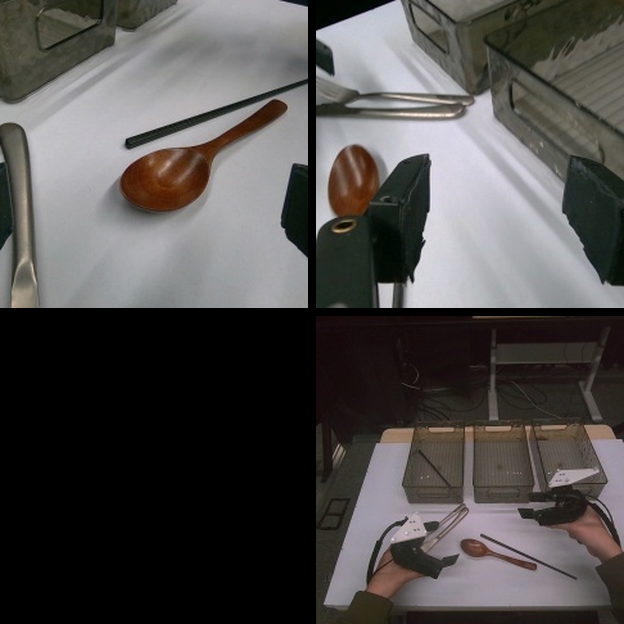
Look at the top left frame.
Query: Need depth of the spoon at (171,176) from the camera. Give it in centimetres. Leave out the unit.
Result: 17.4
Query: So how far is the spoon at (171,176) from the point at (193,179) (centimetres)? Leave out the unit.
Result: 1.3
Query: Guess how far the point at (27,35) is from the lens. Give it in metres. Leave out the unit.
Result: 0.190
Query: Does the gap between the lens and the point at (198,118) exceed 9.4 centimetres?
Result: yep
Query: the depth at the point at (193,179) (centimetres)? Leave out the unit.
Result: 17.4
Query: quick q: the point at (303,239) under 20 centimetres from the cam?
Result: yep
